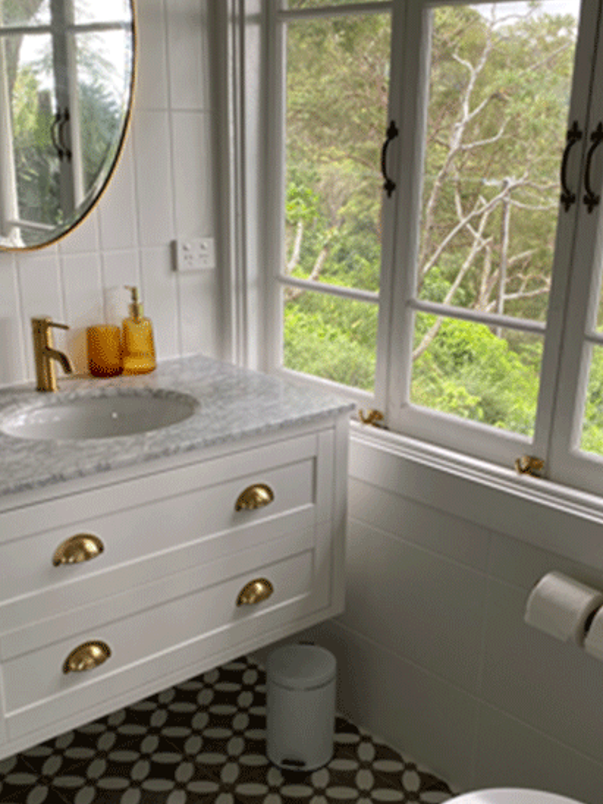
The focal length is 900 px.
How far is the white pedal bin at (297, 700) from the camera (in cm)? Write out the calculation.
Endpoints: (301, 644), (301, 770)
Actual size ≈ 28.7 cm
Size in pixels = 770 - 644 = 126 px
Depth = focal length * actual size / size in pixels = 900 * 28.7 / 126 = 205.0 cm
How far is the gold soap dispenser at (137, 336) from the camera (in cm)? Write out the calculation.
Endpoints: (136, 287), (139, 374)
Actual size ≈ 20.0 cm
Size in pixels = sqrt((139 - 136)^2 + (374 - 287)^2) = 87 px
Depth = focal length * actual size / size in pixels = 900 * 20.0 / 87 = 206.9 cm
